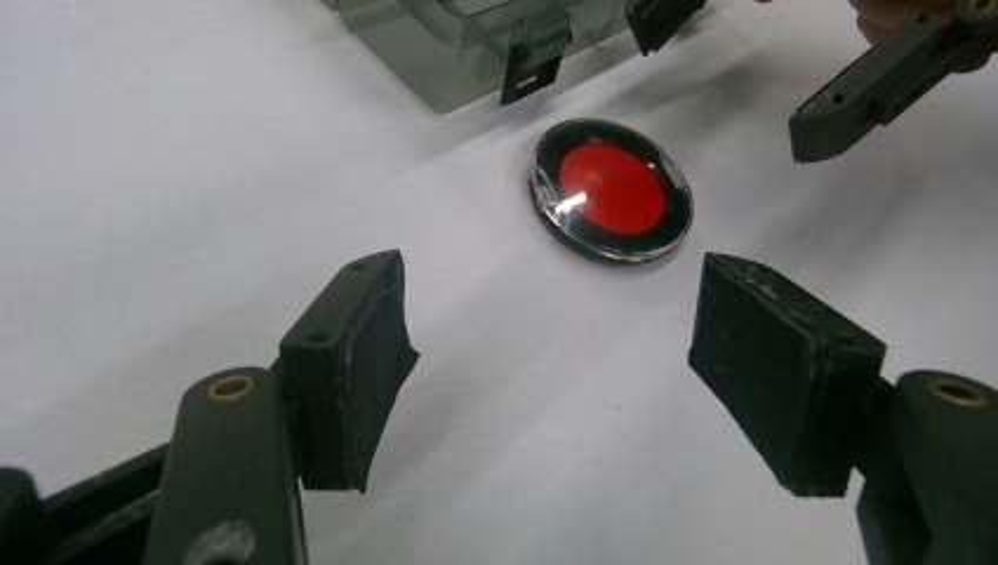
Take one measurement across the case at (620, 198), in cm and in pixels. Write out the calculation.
True size ≈ 5.9 cm
Edge pixels: (536, 156), (685, 231)
Apparent size = √((685 - 536)² + (231 - 156)²) = 167 px
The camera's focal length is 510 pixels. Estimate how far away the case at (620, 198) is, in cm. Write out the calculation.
Depth = focal length × true size / apparent size = 510 × 5.9 / 167 = 18.0 cm
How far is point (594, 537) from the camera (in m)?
0.133
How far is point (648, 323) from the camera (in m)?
0.168
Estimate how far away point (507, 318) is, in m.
0.156
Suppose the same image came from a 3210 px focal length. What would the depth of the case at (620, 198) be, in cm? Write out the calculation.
Depth = focal length × true size / apparent size = 3210 × 5.9 / 167 = 113.4 cm
